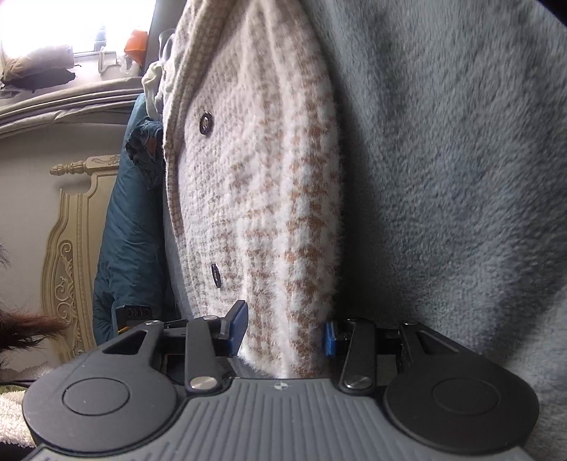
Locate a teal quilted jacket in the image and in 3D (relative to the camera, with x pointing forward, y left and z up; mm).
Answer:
(131, 227), at (939, 598, 64)

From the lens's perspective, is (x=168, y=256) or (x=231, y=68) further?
(x=168, y=256)

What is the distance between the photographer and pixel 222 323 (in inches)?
3.72

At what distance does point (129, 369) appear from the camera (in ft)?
0.188

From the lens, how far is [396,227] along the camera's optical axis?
3.71 inches

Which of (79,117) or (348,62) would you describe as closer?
(348,62)

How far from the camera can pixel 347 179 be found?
11.5 cm

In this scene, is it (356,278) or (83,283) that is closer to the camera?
(356,278)

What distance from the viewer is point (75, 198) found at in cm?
131.3

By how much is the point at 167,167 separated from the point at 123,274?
67.0cm

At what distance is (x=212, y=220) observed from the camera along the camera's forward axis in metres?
0.263

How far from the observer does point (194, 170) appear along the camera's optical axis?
12.89 inches

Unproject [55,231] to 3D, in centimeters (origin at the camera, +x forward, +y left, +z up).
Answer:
(119.9, 140.3, 7.5)

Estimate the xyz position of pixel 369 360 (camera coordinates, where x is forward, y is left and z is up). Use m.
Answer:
(0.068, -0.025, -0.034)

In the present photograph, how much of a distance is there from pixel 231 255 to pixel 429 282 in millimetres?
168

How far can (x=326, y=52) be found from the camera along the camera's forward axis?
108 millimetres

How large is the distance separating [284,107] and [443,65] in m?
0.089

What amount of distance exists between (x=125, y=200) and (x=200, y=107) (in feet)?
2.865
